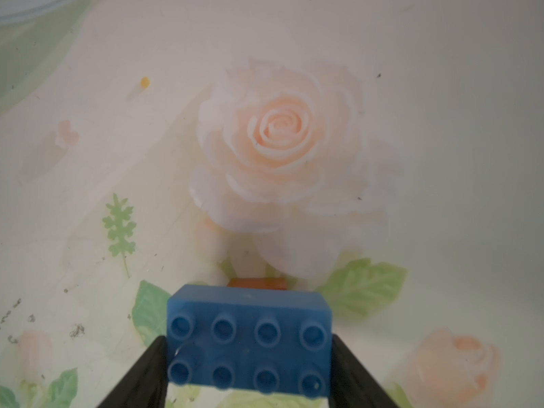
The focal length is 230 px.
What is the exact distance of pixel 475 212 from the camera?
0.434 feet

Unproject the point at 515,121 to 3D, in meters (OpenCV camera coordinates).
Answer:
(0.122, -0.039, 0.134)

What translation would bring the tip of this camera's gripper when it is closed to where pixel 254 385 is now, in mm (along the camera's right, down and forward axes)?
(4, 8, -11)

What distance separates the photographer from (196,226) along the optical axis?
0.13 meters

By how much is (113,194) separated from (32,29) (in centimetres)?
11.7

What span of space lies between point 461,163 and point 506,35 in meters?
0.06

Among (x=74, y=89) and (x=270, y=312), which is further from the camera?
(x=74, y=89)

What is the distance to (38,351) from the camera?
12.9 centimetres

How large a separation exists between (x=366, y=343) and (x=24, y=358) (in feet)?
0.71

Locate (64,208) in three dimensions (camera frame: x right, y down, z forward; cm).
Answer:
(-13.4, 0.3, 13.3)

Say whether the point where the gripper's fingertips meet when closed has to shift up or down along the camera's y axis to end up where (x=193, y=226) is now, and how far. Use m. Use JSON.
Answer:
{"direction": "up", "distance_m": 0.042}

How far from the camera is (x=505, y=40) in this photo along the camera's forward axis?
5.34 inches

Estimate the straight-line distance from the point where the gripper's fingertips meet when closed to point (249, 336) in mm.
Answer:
13

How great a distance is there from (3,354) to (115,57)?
19.8 centimetres

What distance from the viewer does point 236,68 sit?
0.14m

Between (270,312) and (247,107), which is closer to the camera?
(270,312)

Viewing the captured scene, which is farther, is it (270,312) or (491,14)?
(491,14)

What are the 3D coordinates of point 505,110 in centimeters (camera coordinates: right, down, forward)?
(11.8, -4.4, 13.4)

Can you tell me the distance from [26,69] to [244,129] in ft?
0.50

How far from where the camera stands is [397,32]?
13.6 cm

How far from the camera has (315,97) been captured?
135 millimetres

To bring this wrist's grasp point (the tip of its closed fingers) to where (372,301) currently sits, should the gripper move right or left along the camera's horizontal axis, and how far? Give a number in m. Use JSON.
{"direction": "right", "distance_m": 0.064}

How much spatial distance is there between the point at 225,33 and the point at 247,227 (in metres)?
0.11

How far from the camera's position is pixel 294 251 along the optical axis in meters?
0.13

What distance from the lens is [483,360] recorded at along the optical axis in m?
0.13
